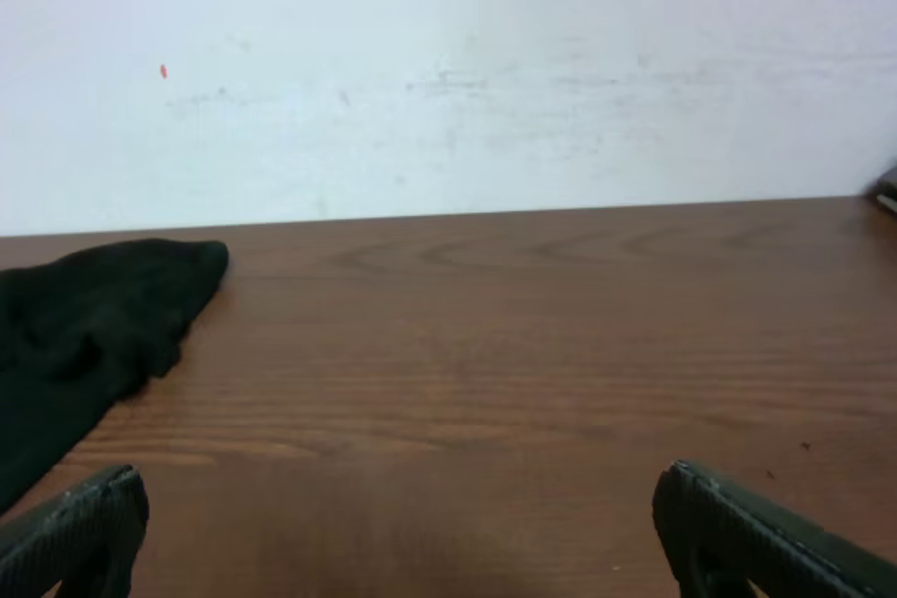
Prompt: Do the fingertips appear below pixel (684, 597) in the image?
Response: No

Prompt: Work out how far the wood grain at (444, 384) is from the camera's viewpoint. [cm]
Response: 37.5cm

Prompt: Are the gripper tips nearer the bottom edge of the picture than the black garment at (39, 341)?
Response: Yes

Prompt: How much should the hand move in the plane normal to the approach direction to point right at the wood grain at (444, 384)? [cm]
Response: Right 2.9cm and down 14.6cm

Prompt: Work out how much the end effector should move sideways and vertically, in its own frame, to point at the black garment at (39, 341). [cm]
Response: Left 25.7cm and down 12.0cm

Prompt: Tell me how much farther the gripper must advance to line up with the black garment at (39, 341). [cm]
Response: 25.4cm

